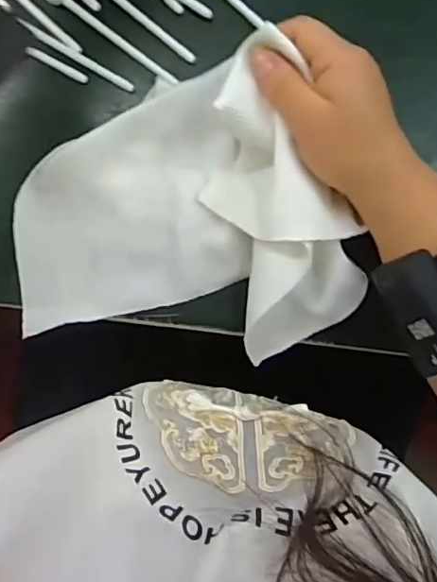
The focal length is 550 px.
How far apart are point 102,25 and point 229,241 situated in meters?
0.179

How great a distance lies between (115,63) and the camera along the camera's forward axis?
15.59 inches

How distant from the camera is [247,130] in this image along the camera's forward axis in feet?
1.107

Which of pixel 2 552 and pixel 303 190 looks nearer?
pixel 2 552

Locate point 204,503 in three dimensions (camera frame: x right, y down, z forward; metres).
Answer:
(-0.007, 0.114, 0.291)

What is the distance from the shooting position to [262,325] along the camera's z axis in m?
0.386

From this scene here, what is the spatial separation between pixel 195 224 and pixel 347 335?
0.129 metres

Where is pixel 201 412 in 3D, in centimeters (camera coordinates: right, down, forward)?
(-1.1, 7.6, 33.9)

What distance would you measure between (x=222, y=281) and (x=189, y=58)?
15.8 centimetres

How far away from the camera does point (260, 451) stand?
0.322 meters

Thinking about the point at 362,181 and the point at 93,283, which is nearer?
the point at 362,181

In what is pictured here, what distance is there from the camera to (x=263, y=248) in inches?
14.23

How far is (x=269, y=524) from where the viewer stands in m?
0.270

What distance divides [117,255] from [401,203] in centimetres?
18.8

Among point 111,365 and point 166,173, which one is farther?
point 111,365

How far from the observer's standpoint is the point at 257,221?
0.352 meters

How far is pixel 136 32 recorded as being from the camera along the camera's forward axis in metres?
0.398

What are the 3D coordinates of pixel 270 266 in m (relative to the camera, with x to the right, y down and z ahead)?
(0.033, -0.015, 0.362)

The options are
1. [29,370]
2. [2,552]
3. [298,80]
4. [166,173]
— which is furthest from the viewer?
[29,370]

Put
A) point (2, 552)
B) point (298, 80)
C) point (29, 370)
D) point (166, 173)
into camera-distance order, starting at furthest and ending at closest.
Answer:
point (29, 370), point (166, 173), point (298, 80), point (2, 552)

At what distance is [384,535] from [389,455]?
2.55 inches

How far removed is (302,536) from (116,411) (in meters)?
0.119

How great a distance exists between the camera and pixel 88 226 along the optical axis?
1.271 ft
